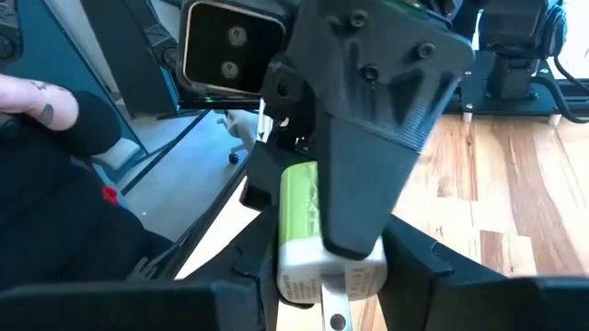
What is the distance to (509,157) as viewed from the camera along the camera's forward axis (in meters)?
0.380

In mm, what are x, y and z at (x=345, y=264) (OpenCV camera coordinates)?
(12, 26, 76)

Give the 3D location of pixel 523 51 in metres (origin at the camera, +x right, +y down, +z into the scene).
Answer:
(0.288, -0.147, 0.380)

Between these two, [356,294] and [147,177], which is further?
[147,177]

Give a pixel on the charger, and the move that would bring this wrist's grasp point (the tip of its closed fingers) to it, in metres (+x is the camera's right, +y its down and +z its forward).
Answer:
[299,216], offset (-0.011, -0.004, -0.025)

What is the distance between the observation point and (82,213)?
0.590 metres

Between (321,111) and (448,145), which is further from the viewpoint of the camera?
(448,145)

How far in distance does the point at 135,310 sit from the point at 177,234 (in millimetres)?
1653

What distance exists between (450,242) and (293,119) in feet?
0.822

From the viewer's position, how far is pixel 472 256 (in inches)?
11.56

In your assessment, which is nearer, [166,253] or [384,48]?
[384,48]

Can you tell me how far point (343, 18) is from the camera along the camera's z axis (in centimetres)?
9.4

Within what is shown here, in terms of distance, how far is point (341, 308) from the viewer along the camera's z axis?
2.85 inches

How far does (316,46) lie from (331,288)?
2.98 inches

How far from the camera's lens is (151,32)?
0.577 m

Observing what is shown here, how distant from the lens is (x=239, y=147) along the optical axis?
6.469 feet

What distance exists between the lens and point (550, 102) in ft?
1.341

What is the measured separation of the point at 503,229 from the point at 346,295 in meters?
0.310
